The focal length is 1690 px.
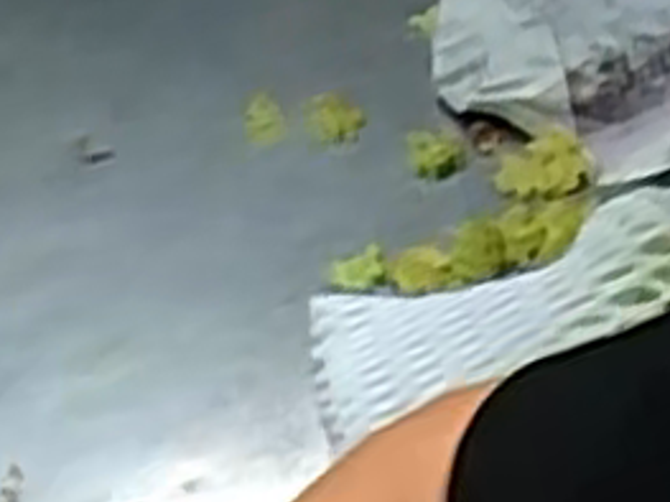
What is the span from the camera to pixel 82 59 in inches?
29.89

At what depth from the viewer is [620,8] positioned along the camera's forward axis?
2.533 ft

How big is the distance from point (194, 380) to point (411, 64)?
7.25 inches

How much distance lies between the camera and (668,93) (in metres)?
0.71

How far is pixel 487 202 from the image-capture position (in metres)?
0.71

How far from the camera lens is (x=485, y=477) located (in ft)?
1.22

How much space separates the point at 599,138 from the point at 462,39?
0.08m

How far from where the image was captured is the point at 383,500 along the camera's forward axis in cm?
38.4

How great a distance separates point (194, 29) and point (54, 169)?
0.12 meters

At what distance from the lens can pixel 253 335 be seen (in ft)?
2.16

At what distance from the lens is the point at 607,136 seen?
2.324 ft

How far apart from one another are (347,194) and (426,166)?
0.118 ft

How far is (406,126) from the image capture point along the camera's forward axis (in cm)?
72.6

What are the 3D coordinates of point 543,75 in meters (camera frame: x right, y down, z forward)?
(0.088, -0.074, 0.715)

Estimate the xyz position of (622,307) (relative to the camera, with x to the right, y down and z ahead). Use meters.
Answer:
(0.094, 0.018, 0.560)

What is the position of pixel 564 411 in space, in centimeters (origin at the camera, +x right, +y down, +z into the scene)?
(4.9, 3.4, 36.9)
